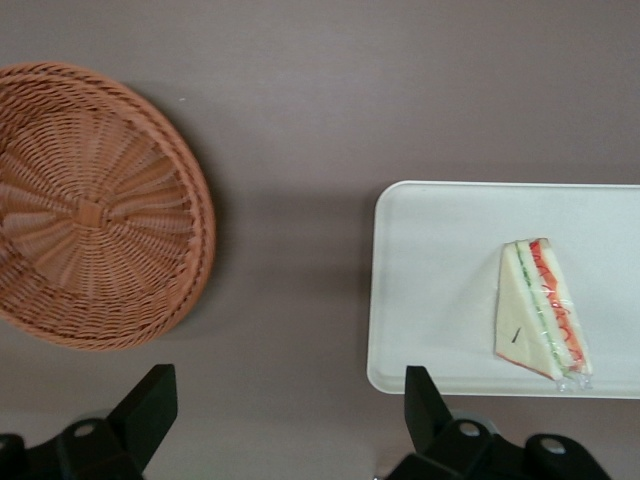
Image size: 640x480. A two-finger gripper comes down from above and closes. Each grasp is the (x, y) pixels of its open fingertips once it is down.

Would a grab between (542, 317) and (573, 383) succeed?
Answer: No

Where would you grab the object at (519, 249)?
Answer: [[528, 385], [594, 348]]

